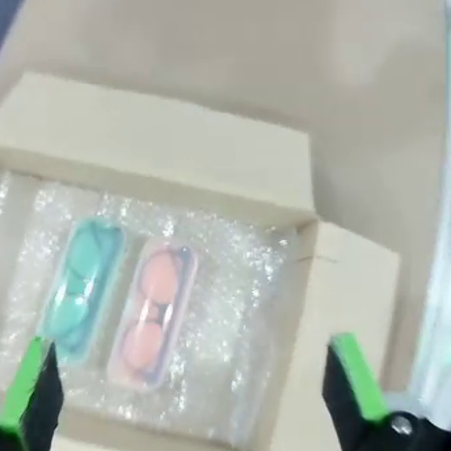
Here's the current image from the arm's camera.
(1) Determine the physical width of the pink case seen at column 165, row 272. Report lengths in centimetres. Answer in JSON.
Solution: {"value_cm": 6.1}
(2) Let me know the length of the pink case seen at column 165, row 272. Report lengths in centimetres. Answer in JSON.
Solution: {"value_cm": 16.5}
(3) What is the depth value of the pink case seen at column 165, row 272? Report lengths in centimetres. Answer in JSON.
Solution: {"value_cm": 51.7}
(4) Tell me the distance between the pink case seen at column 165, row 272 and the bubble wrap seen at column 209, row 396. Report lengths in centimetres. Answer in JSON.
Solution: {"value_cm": 14.4}
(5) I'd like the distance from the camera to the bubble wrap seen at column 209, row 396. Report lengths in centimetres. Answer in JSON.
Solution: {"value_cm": 48.3}
